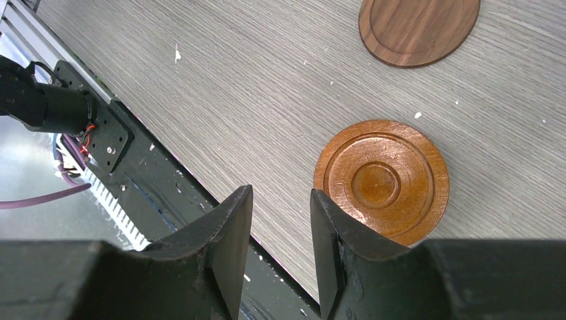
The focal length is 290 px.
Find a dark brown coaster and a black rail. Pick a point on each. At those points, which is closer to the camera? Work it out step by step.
Dark brown coaster: at (419, 27), depth ≈ 23.1 cm
Black rail: at (100, 133), depth ≈ 39.3 cm
Comparison: 23.1 < 39.3
Closer: dark brown coaster
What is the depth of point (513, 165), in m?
0.21
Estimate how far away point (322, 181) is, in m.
0.26
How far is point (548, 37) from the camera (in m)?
0.20
